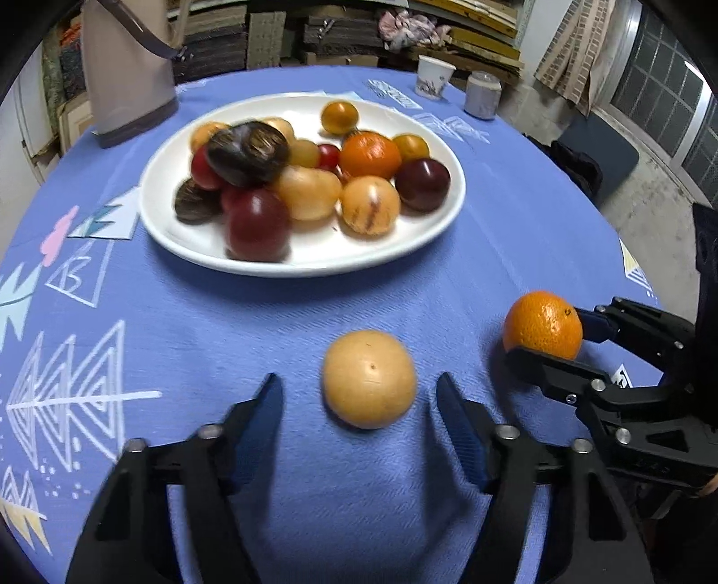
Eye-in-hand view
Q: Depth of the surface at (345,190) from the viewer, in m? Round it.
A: 0.16 meters
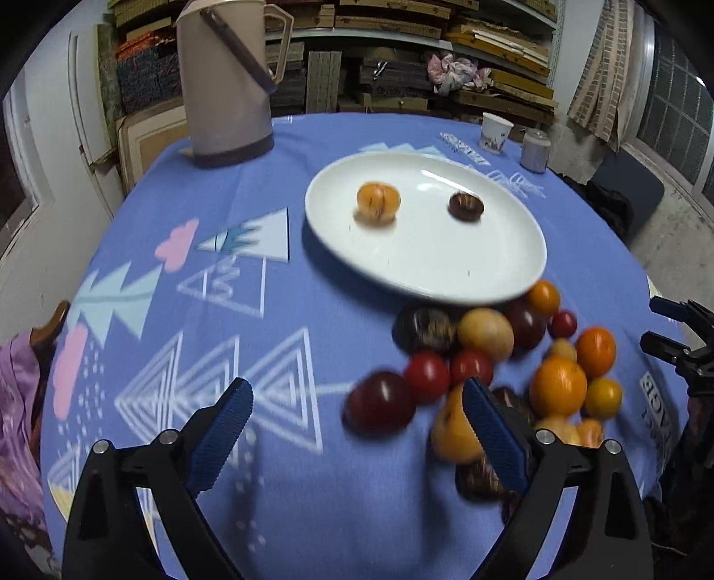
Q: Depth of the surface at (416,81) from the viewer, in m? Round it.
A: 1.04 meters
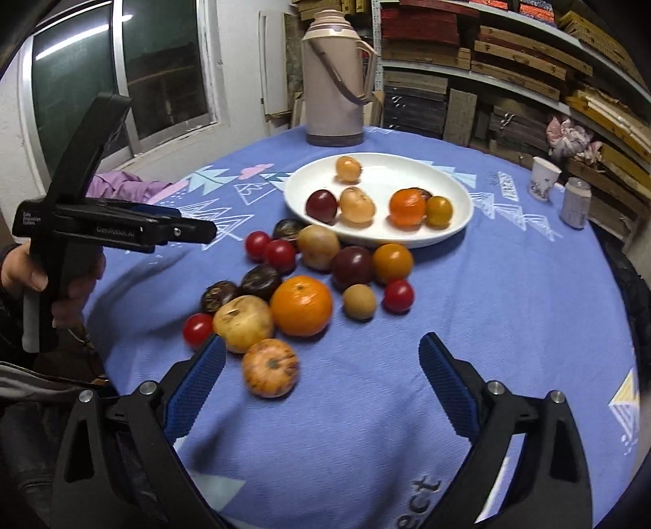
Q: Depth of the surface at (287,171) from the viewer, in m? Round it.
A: 0.46 meters
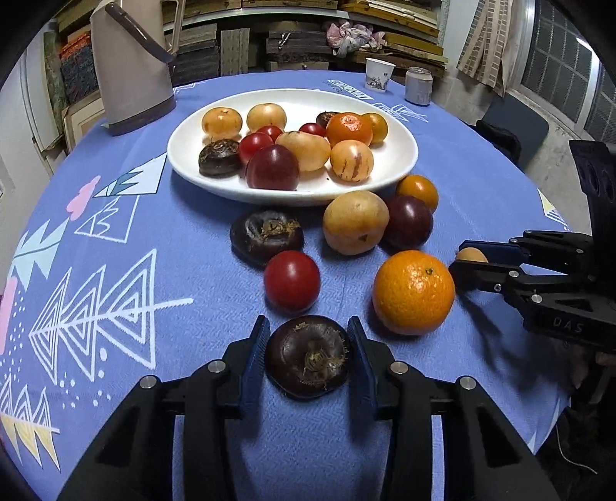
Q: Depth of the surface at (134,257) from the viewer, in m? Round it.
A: 0.15 meters
